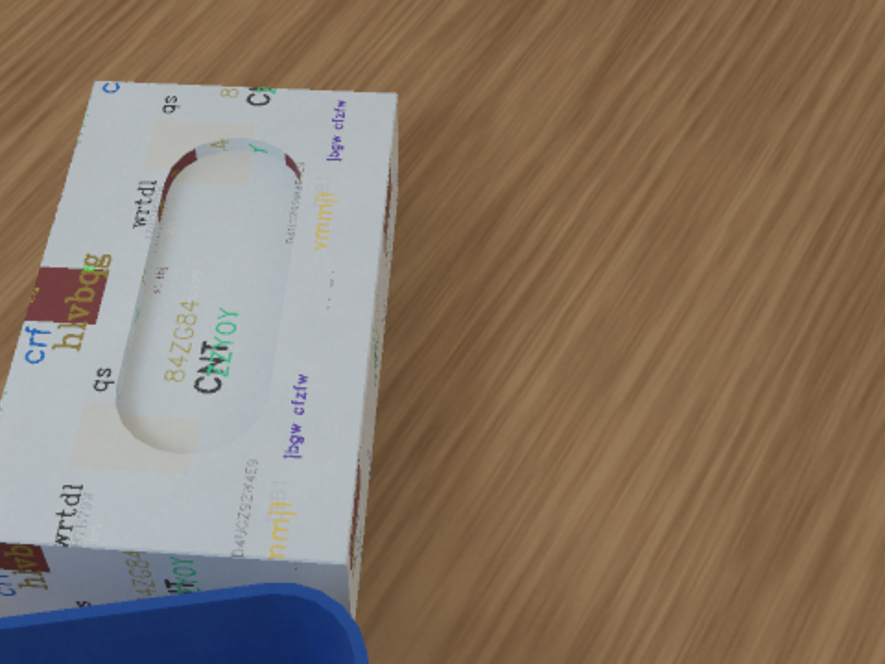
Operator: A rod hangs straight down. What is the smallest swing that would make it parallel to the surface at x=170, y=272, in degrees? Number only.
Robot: 90
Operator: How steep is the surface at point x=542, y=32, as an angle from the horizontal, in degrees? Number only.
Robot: 0
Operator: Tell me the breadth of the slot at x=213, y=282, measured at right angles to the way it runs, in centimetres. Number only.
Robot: 3.7
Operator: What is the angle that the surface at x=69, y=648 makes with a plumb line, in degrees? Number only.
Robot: 0
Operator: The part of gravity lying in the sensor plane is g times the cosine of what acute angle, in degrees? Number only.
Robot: 52
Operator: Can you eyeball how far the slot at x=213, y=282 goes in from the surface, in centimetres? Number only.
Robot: 0.5
